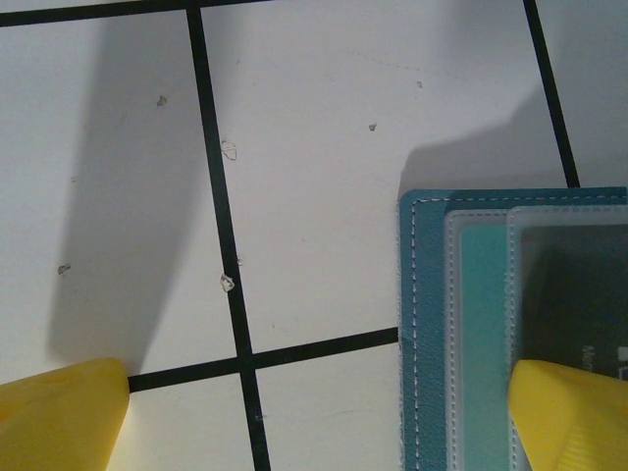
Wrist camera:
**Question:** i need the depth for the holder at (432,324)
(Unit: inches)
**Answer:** 3.9 in

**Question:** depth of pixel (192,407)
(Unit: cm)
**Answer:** 9.7 cm

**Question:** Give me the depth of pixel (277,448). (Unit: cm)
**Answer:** 9.8 cm

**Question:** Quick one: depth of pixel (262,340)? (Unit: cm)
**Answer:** 10.0 cm

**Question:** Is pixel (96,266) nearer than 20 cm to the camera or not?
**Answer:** yes

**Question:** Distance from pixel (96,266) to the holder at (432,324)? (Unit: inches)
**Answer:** 3.4 in

